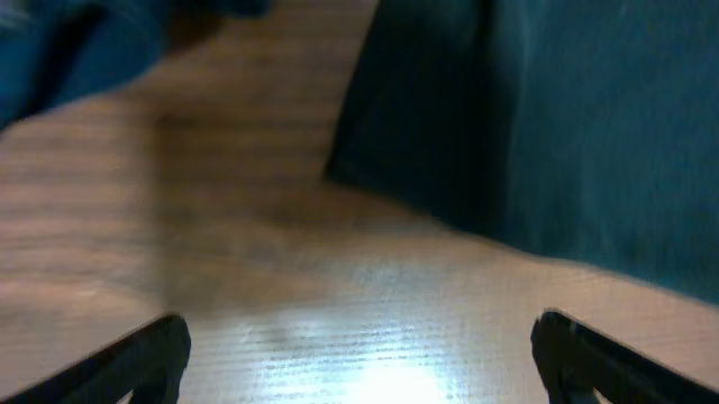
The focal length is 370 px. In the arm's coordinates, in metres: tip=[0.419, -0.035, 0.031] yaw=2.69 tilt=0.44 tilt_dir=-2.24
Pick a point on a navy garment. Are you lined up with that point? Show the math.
Navy garment: at (530, 118)
Spot straight below the gripper: (348, 291)
Error right in the picture ≈ 0.067 m
Error up in the picture ≈ 0.065 m
Picture right, in the arm's axes = (cos(yaw), sin(yaw)) = (cos(2.69), sin(2.69)) = (-0.900, 0.436)
Picture up, in the arm's axes = (-sin(yaw), cos(yaw)) = (-0.436, -0.900)
Move = error right × picture right + error up × picture up = 0.067 × (-0.900, 0.436) + 0.065 × (-0.436, -0.900) = (-0.089, -0.029) m
New position = tip + move = (0.419, -0.035) + (-0.089, -0.029) = (0.330, -0.064) m
Length of the move = √((-0.089)² + (-0.029)²) = 0.094 m
Lined up (within 0.02 m)? 0.094 ≥ 0.02, so no
